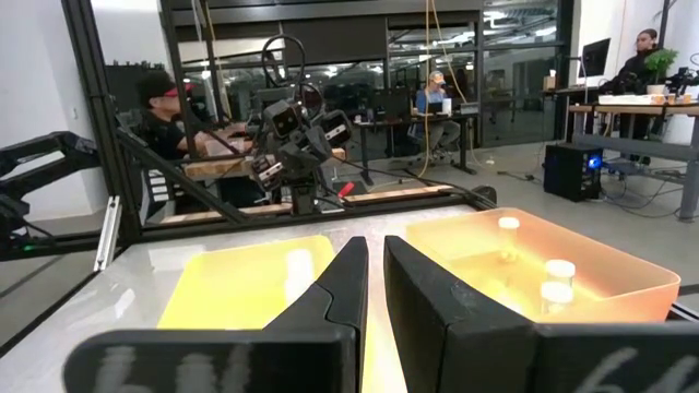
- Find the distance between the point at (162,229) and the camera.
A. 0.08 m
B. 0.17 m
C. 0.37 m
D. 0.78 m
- D. 0.78 m
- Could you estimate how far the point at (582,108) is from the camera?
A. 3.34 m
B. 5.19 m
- A. 3.34 m
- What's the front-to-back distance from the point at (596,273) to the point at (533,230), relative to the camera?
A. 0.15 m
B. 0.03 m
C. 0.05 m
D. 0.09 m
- D. 0.09 m
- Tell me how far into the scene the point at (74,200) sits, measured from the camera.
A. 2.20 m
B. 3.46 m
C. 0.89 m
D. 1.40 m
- B. 3.46 m
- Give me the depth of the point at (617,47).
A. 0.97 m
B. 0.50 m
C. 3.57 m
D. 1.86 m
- C. 3.57 m
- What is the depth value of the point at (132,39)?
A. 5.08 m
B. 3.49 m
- B. 3.49 m
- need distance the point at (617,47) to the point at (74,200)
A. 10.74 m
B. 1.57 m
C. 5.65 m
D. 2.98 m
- C. 5.65 m
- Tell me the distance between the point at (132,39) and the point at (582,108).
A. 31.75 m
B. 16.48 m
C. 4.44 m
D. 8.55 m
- C. 4.44 m
